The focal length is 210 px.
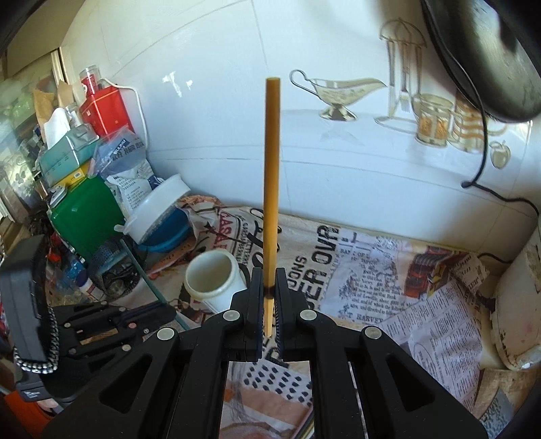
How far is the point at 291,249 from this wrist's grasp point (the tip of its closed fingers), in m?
0.309

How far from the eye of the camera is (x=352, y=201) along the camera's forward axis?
1.151 feet

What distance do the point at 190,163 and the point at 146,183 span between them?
0.117 metres

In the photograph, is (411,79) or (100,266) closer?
(411,79)

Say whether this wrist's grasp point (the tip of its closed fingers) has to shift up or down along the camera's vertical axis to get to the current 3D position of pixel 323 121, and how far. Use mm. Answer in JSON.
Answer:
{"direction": "up", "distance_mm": 188}

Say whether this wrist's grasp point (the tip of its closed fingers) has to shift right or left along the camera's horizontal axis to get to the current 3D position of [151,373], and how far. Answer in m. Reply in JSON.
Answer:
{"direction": "left", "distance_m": 0.036}

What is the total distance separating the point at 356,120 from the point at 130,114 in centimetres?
54.5

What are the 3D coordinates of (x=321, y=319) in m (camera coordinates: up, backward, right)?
(-0.038, -0.073, 0.022)

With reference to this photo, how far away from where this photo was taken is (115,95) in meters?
0.367

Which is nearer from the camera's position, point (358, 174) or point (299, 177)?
point (358, 174)

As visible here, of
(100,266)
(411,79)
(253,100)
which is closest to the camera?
(411,79)

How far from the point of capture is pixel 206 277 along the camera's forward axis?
348 millimetres

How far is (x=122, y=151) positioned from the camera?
367mm

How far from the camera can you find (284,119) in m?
0.302

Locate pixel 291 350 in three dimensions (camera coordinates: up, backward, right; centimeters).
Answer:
(-4.7, -6.5, 1.0)

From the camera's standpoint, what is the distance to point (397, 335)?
255 mm

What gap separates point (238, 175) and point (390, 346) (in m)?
0.417

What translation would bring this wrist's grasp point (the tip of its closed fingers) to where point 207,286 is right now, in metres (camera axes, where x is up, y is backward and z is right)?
(-0.076, -0.220, -0.103)

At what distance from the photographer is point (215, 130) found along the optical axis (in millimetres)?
372

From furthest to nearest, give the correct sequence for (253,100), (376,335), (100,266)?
(100,266), (253,100), (376,335)

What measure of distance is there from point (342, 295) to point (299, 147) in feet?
0.878

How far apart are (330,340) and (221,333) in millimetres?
39

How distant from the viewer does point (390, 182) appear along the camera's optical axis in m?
0.290

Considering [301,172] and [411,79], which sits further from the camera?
[301,172]

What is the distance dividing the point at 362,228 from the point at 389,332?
20.5 centimetres

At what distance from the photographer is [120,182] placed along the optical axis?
1.170 feet

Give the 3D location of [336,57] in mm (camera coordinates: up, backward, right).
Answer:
(217, -198, 95)
